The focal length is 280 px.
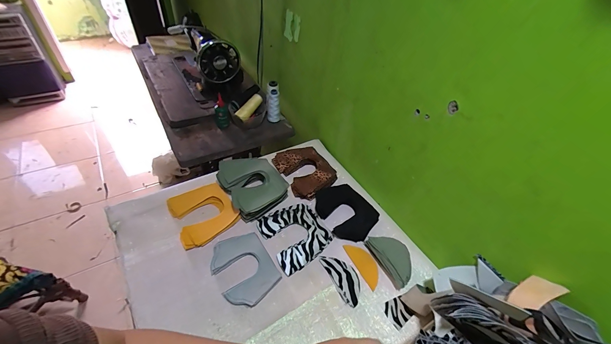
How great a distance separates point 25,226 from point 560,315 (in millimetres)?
1983

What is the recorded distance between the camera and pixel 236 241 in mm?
637

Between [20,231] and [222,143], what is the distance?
1257mm

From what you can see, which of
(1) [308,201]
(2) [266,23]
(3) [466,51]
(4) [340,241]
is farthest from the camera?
(2) [266,23]

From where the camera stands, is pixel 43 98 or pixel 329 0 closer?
pixel 329 0

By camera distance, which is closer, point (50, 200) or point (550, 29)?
point (550, 29)

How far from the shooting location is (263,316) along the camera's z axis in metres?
0.541

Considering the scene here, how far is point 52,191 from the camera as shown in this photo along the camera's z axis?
1533 mm

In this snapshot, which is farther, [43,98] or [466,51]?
[43,98]

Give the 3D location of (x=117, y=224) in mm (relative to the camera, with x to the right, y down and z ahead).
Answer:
(-434, 122, 638)

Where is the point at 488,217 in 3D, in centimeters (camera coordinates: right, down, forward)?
(33.1, 8.2, 50.1)

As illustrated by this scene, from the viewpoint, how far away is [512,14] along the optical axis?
381 mm

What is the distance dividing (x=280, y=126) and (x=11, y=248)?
1382mm

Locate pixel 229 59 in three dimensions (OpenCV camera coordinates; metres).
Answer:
(-0.249, -0.368, 0.909)

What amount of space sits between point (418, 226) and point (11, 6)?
2581 mm

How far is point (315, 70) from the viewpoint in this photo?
832 millimetres

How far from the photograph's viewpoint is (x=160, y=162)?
5.089 feet

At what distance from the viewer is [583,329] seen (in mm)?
410

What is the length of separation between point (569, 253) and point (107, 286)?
156.2 centimetres

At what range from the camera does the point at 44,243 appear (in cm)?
131.8

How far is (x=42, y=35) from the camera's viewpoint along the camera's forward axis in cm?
196.4

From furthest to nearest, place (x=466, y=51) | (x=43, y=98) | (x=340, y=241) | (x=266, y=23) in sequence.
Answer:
1. (x=43, y=98)
2. (x=266, y=23)
3. (x=340, y=241)
4. (x=466, y=51)

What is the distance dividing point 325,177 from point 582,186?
1.672ft
